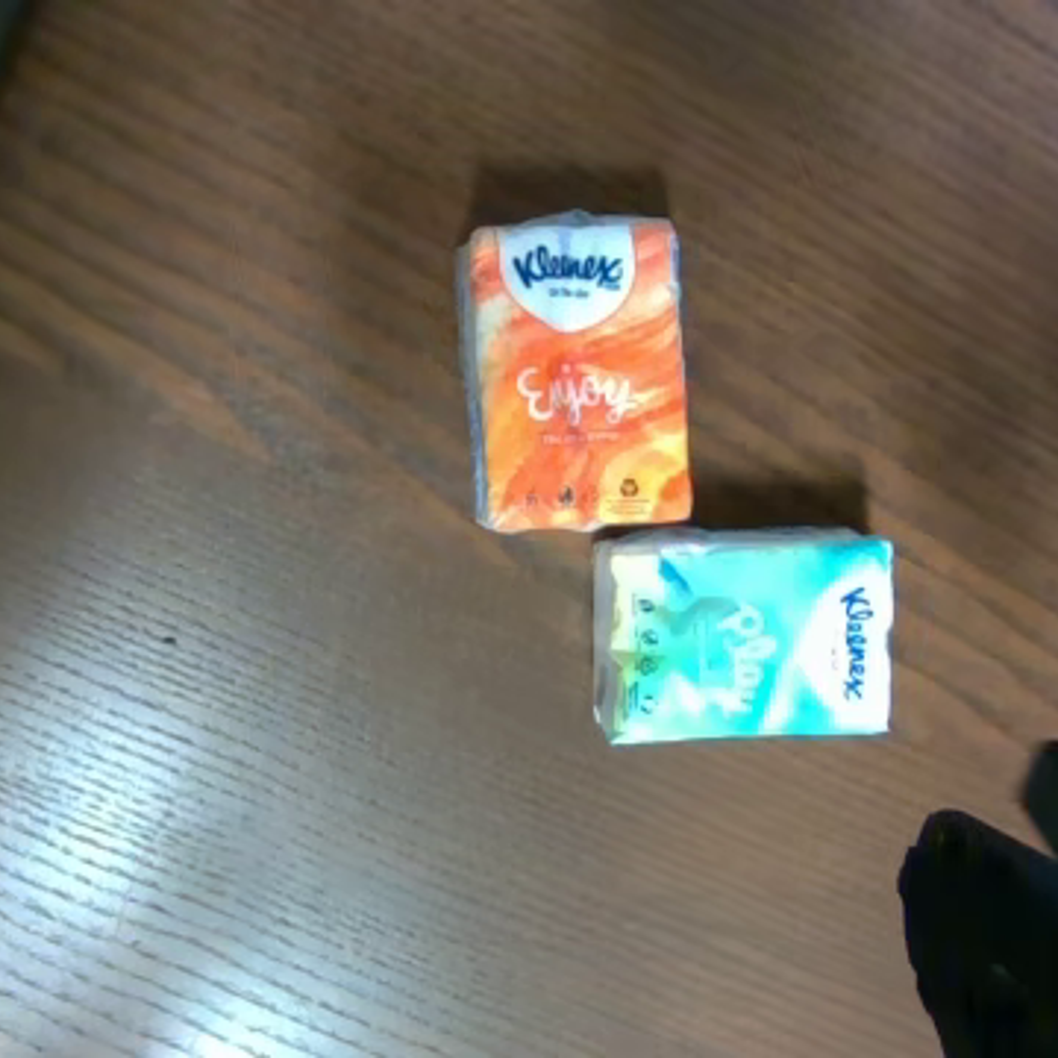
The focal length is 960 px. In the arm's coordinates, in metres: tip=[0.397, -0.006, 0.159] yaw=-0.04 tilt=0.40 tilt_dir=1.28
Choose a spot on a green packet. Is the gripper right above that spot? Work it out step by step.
Green packet: pixel (742, 615)
Going straight down, the gripper lands at: (355, 613)
Gap right in the image ≈ 0.095 m
Gap up in the image ≈ 0.004 m
Image right, in the arm's axes = (cos(yaw), sin(yaw)) = (cos(-0.04), sin(-0.04)) = (0.999, -0.040)
Image up, in the arm's axes = (-sin(yaw), cos(yaw)) = (0.040, 0.999)
Move = gap right * image right + gap up * image up = 0.095 * (0.999, -0.040) + 0.004 * (0.040, 0.999) = (0.095, 0.000) m
Target = tip + move = (0.397, -0.006) + (0.095, 0.000) = (0.492, -0.006) m
Distance to move = sqrt(0.095^2 + 0.000^2) = 0.095 m
Lined up (within 0.02 m)? 0.095 >= 0.02, so no
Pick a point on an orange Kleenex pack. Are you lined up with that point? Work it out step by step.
Orange Kleenex pack: pixel (565, 277)
Going straight down, the gripper lands at: (355, 613)
Gap right in the image ≈ 0.049 m
Gap up in the image ≈ 0.086 m
Image right, in the arm's axes = (cos(yaw), sin(yaw)) = (cos(-0.04), sin(-0.04)) = (0.999, -0.040)
Image up, in the arm's axes = (-sin(yaw), cos(yaw)) = (0.040, 0.999)
Move = gap right * image right + gap up * image up = 0.049 * (0.999, -0.040) + 0.086 * (0.040, 0.999) = (0.052, 0.084) m
Target = tip + move = (0.397, -0.006) + (0.052, 0.084) = (0.449, 0.078) m
Distance to move = sqrt(0.052^2 + 0.084^2) = 0.099 m
Lined up (within 0.02 m)? 0.099 >= 0.02, so no
